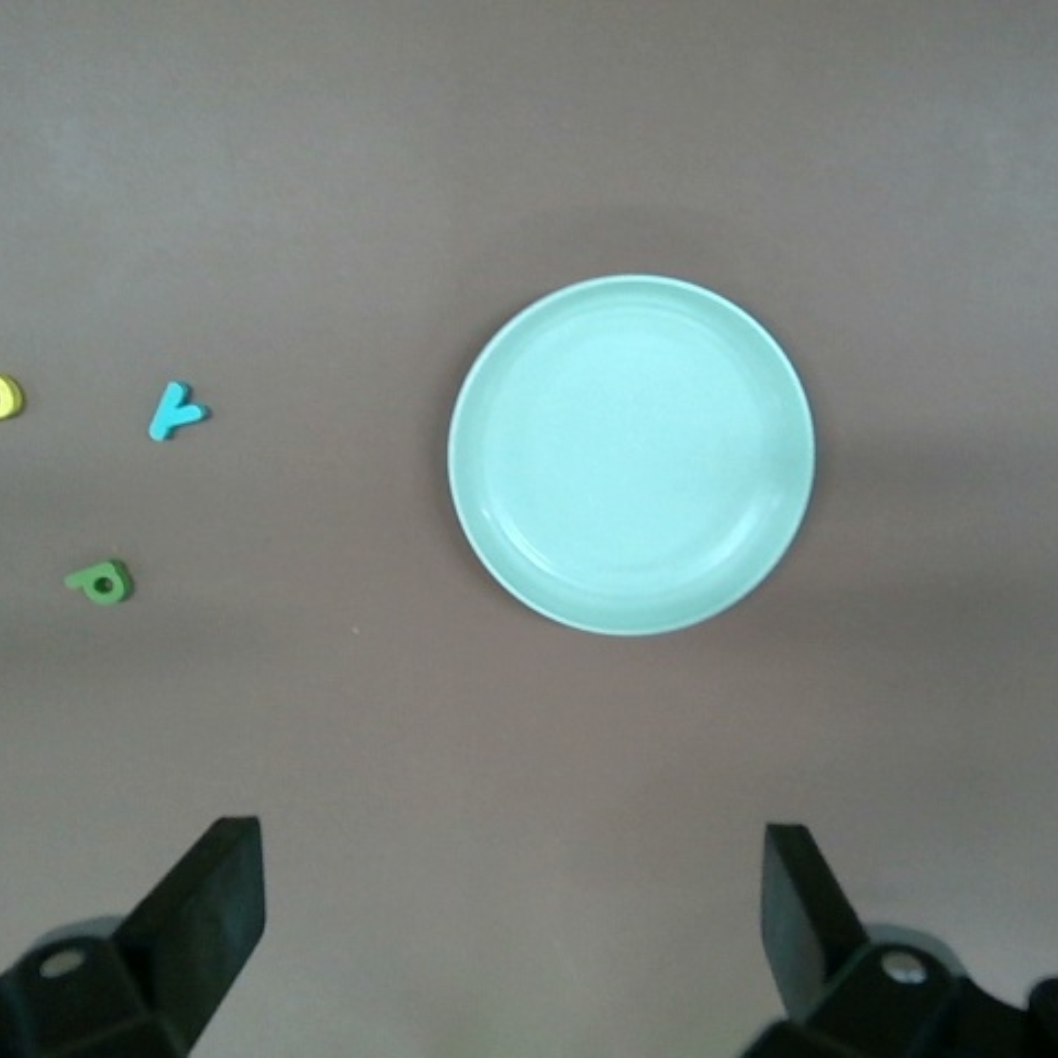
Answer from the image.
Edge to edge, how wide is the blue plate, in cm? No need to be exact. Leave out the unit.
20

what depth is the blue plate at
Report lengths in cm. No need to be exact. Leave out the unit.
48

